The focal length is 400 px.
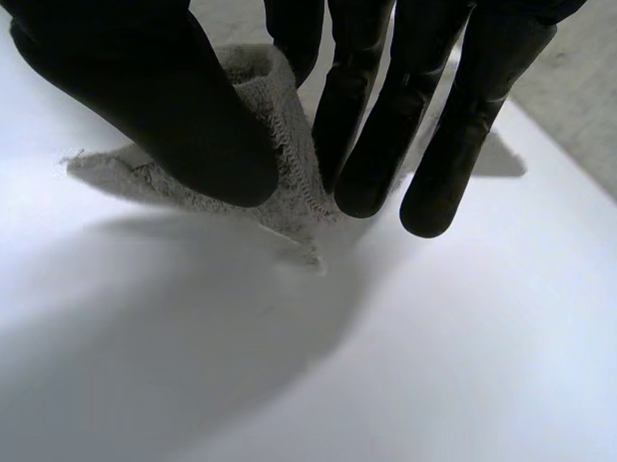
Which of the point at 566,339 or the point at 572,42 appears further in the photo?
the point at 572,42

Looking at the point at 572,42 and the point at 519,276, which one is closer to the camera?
the point at 519,276

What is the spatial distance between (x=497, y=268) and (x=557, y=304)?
6.7 centimetres

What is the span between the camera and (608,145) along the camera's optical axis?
1.683ft

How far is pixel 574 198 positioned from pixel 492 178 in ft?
0.45

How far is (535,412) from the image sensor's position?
0.29 meters

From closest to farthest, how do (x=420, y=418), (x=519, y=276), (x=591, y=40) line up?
(x=420, y=418) → (x=519, y=276) → (x=591, y=40)

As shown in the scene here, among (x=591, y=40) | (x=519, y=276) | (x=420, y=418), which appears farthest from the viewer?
(x=591, y=40)

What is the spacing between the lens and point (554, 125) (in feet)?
1.79

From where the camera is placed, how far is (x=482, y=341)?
11.82 inches

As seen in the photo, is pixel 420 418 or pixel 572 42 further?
pixel 572 42

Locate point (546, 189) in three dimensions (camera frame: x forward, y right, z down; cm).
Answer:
(45.3, 27.4, -4.8)

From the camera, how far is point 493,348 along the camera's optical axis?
301 mm

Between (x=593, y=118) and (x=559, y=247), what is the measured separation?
0.764ft

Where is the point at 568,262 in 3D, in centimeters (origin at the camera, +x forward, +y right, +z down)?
(39.5, 26.1, 3.2)

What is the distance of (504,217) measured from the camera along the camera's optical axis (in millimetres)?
389

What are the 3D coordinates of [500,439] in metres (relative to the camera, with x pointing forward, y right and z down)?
(0.265, 0.129, 0.140)

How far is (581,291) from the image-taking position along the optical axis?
379mm

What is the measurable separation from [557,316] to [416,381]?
171mm

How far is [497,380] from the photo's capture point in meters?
0.29

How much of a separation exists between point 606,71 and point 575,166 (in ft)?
0.39

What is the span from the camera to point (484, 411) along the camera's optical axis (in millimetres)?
271
